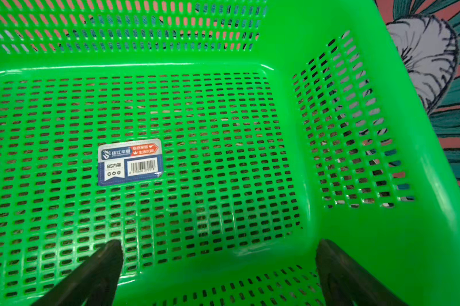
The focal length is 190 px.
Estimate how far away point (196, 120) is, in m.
0.232
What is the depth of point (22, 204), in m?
0.181
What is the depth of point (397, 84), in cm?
14.3
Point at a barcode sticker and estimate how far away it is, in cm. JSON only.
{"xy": [129, 161], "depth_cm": 20.5}
